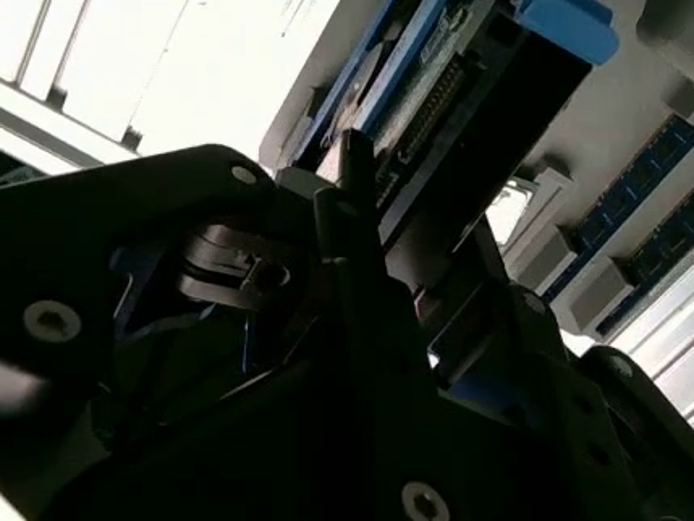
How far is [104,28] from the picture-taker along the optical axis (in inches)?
11.44

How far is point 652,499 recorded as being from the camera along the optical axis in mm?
104

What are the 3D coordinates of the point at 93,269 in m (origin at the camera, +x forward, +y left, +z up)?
(0.079, 0.031, -0.001)

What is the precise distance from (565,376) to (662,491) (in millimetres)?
27

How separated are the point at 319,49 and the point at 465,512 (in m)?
0.25

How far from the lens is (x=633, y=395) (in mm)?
116

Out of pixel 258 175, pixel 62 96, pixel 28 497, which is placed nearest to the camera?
pixel 28 497

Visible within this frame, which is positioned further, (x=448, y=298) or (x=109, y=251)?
(x=448, y=298)

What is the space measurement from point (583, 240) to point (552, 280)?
25 millimetres

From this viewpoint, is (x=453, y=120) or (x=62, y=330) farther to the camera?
(x=453, y=120)

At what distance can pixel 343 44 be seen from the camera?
28.6 cm

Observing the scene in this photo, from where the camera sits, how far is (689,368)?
37.7cm

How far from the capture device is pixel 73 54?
29.7cm

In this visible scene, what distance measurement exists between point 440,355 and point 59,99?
260 millimetres

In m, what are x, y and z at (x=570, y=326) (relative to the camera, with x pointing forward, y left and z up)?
(0.342, -0.119, -0.035)

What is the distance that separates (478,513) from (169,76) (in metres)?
0.27

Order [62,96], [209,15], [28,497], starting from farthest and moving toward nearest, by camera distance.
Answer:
1. [62,96]
2. [209,15]
3. [28,497]

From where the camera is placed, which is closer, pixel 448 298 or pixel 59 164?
pixel 448 298

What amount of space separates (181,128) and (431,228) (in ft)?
0.71

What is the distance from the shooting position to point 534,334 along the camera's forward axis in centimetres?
11.5

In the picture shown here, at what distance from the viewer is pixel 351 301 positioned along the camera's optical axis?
91 millimetres

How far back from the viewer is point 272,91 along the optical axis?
0.30 metres

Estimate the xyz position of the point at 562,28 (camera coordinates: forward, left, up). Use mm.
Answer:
(113, -39, 42)
